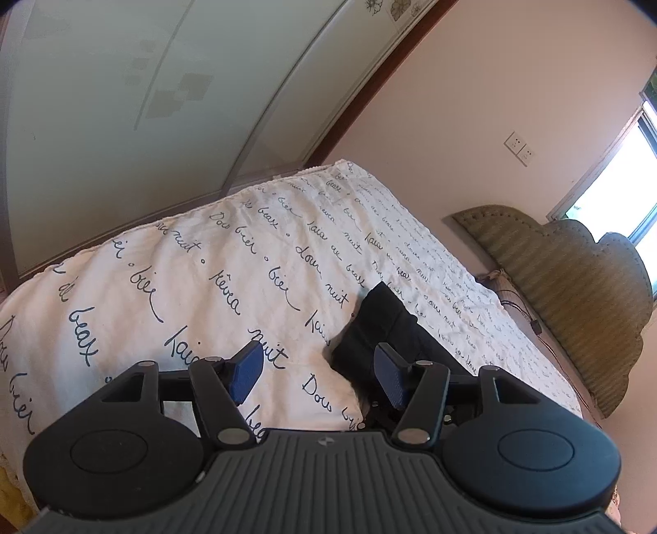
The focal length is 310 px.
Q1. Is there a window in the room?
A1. Yes, on the right.

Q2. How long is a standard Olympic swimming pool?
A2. 50 metres.

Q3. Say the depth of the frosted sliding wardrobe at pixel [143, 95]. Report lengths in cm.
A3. 40.2

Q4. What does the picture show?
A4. A tilted view of a bedroom, with a black gripper in front of a bed that has a black cloth item lying on a white cover printed with script.

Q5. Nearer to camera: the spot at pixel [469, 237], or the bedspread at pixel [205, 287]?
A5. bedspread at pixel [205, 287]

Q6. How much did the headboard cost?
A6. The photo can't tell me its price.

